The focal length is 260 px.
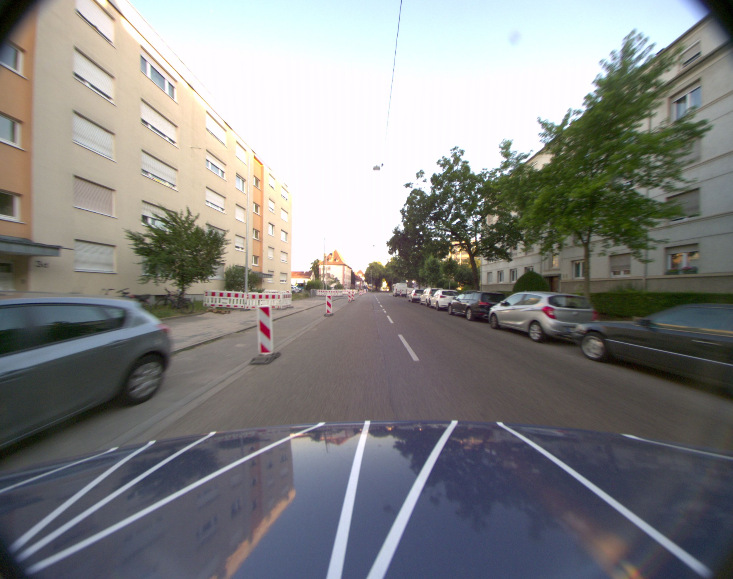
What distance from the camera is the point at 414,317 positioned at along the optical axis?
45.9ft

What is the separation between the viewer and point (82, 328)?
9.52 feet

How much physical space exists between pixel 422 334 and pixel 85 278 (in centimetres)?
1494

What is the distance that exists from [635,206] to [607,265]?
40.9 ft

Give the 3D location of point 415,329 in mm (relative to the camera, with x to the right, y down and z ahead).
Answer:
(1895, 1472, 10217)

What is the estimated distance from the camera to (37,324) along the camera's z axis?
8.24 feet

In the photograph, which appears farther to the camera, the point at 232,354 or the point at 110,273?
the point at 110,273

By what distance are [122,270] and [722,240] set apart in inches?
1202

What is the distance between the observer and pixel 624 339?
4.80 m

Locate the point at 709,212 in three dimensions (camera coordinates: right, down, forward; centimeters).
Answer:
(1798, -420, 1357)

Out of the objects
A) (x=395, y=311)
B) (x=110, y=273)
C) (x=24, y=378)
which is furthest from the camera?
(x=395, y=311)

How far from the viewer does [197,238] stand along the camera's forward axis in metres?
12.9

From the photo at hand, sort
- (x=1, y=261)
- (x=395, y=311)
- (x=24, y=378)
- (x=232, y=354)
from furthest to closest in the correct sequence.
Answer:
(x=395, y=311)
(x=1, y=261)
(x=232, y=354)
(x=24, y=378)

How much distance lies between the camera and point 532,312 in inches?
297

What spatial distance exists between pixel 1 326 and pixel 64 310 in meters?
0.71

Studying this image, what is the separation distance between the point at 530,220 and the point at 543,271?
18.0m

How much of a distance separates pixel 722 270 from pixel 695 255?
2062 mm

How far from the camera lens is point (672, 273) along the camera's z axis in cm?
1515

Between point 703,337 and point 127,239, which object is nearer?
point 703,337

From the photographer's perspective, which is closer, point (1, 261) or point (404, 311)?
point (1, 261)

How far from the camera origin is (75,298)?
36.6 ft

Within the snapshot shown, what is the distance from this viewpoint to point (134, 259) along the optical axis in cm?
1373

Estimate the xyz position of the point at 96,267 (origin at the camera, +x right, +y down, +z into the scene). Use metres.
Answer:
(-12.72, -1.17, 12.04)
